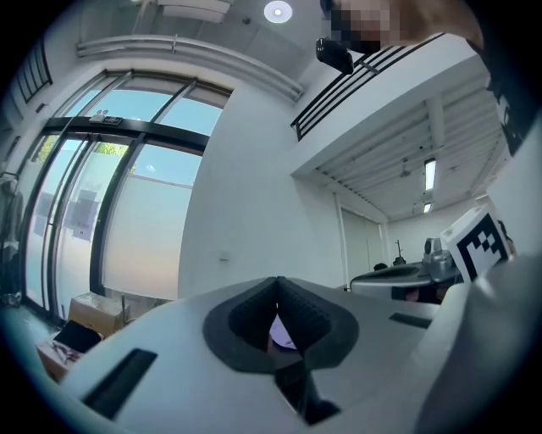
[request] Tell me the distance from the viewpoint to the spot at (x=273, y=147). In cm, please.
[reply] roughly 177.3 cm
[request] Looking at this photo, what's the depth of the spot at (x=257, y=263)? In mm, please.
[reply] roughly 1195 mm
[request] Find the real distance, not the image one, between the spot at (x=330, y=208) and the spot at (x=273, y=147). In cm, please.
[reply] roughly 144.6 cm
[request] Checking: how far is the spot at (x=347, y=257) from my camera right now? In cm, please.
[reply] roughly 235.8 cm
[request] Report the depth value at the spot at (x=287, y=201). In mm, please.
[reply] roughly 1634 mm
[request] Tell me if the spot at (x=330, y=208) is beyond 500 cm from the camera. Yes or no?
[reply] no
